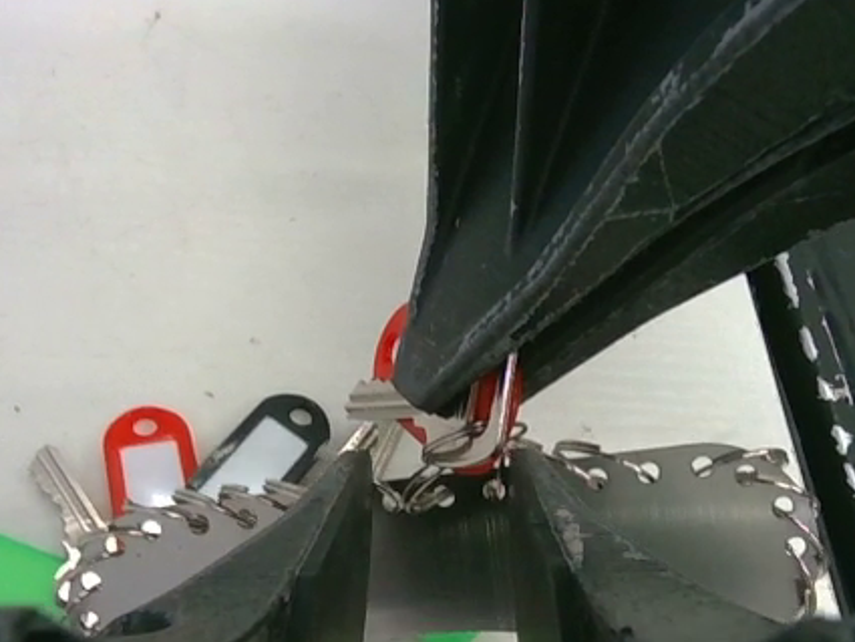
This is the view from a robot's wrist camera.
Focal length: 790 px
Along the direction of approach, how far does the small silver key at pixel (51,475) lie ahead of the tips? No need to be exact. ~3 cm.
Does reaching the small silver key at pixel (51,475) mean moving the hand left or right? Left.
